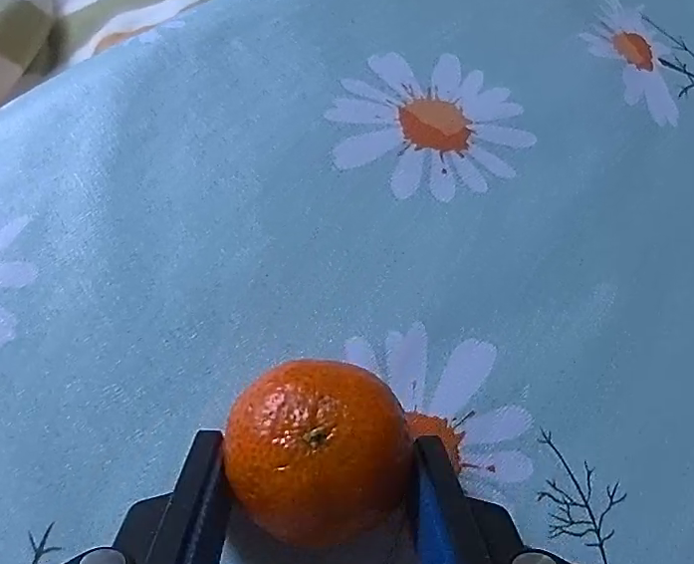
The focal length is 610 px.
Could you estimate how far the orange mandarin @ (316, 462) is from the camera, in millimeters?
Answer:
Around 99 millimeters.
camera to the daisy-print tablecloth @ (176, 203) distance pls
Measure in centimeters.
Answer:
It's about 15.9 centimeters away.
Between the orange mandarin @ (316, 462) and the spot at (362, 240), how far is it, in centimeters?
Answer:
I'd say 7.2 centimeters.
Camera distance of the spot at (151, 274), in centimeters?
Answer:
Approximately 14.9 centimeters.
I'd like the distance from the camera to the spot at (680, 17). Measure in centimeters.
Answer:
It's roughly 22.2 centimeters from the lens.
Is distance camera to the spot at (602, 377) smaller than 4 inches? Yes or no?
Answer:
No.
